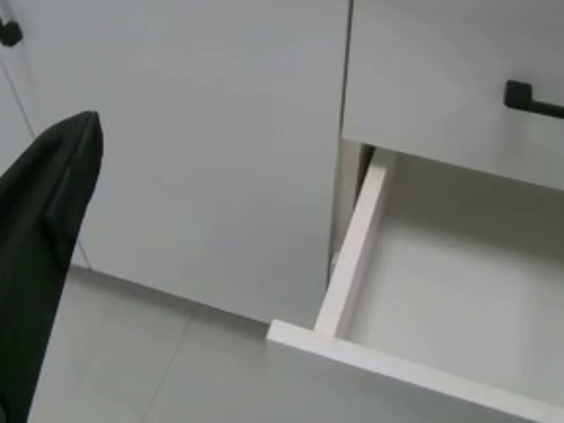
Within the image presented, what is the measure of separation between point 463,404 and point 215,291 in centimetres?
51.2

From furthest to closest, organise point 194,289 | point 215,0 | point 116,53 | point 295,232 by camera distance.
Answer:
1. point 194,289
2. point 295,232
3. point 116,53
4. point 215,0

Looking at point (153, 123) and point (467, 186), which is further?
point (467, 186)

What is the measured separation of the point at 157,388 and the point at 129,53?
1.900ft

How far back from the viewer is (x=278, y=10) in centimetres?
53.2

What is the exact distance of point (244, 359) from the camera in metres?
1.034

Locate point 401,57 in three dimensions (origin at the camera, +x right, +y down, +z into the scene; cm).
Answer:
(10.0, -13.1, 53.1)

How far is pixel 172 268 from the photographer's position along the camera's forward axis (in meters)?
0.922

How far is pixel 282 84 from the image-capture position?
1.955 feet

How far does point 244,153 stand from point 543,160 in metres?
0.301

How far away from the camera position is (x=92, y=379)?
1024 mm

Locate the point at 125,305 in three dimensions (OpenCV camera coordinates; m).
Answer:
(-0.262, 0.156, 1.090)

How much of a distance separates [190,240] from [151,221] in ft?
0.187

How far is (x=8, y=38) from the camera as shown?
64.5cm

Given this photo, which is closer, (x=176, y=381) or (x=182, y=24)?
(x=182, y=24)

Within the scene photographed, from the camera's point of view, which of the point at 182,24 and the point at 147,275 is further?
the point at 147,275

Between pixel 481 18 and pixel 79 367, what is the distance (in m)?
0.832

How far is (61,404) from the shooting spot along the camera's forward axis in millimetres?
1005

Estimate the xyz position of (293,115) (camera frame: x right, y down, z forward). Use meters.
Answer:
(0.011, -0.094, 0.621)

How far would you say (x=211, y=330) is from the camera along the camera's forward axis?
1062 mm

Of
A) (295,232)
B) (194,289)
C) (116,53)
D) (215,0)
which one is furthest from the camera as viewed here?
(194,289)

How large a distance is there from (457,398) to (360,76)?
278 mm

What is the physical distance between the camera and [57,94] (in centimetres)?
71.4
